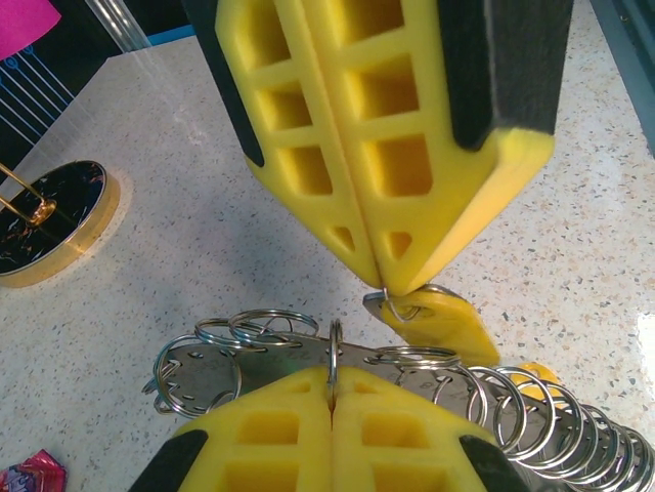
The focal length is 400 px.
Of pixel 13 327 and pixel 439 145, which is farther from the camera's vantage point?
pixel 13 327

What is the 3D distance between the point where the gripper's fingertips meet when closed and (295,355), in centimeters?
2.2

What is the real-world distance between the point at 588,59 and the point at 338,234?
1.178ft

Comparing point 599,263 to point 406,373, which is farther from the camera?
point 599,263

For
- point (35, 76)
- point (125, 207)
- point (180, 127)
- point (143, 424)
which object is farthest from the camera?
point (35, 76)

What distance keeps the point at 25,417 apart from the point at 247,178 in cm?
25.1

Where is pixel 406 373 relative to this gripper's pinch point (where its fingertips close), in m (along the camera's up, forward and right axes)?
(-0.002, 0.018, 0.021)

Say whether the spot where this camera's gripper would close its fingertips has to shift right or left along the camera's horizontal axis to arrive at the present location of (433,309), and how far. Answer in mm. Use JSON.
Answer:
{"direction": "right", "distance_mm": 21}

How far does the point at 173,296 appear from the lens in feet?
1.024

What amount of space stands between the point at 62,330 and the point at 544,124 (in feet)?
1.239

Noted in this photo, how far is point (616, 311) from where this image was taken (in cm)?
20.8

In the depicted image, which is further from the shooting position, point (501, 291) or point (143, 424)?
point (143, 424)

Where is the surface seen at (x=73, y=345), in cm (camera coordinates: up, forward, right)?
(-8.0, 31.4, -20.3)

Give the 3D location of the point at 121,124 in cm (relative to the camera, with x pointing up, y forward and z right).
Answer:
(15.8, 51.9, -27.1)

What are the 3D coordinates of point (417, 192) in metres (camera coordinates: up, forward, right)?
(0.009, 0.065, 0.015)

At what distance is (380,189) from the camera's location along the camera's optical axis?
6.6 centimetres

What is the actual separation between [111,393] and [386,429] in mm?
270

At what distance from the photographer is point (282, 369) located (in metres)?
0.115

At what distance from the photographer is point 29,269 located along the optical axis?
1.188 feet

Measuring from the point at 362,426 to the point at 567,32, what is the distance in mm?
77

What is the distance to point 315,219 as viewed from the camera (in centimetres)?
7.8

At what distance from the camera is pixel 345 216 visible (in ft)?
0.239

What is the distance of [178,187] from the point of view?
1.302 feet

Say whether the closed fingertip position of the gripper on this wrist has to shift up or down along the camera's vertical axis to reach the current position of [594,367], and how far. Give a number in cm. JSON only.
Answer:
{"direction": "down", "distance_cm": 2.6}

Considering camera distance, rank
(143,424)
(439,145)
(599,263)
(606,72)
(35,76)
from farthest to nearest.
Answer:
(35,76) → (606,72) → (143,424) → (599,263) → (439,145)

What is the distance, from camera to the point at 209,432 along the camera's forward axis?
6.5 centimetres
